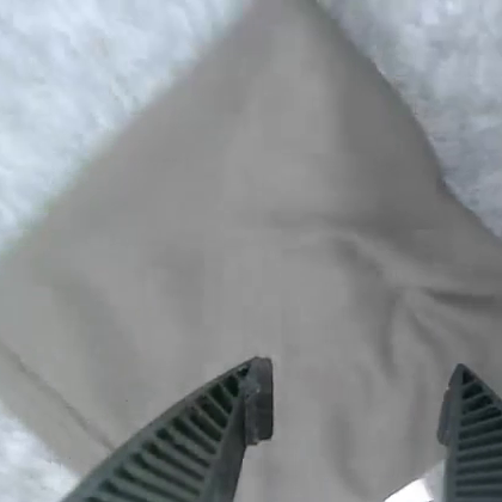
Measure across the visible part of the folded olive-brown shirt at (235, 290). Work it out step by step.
Actual size ~ 18.0 cm
Edge pixels: (106, 145), (406, 483)
Size in pixels = sqrt((406 - 106)**2 + (483 - 145)**2) = 452 px
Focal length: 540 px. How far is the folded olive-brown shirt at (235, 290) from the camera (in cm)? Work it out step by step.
Depth = focal length * actual size / size in pixels = 540 * 18.0 / 452 = 21.5 cm
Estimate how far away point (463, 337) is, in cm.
21.3
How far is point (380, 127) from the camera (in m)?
0.198
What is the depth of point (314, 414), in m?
0.222
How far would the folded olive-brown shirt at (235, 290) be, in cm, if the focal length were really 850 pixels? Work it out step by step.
Depth = focal length * actual size / size in pixels = 850 * 18.0 / 452 = 33.8 cm
